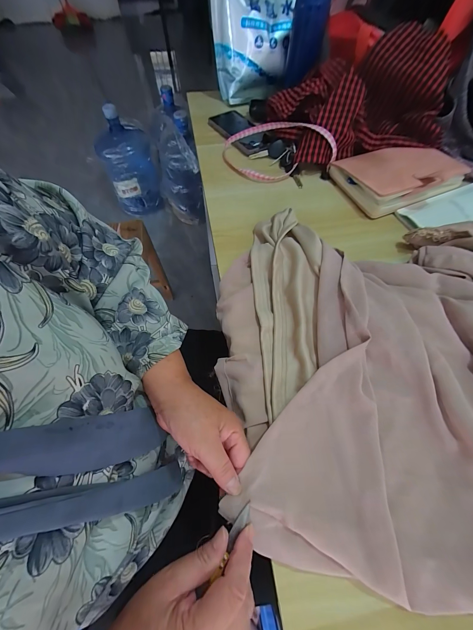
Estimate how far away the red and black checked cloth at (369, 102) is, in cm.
49.9
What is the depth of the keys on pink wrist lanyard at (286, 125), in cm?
50.8
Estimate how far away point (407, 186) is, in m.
0.453
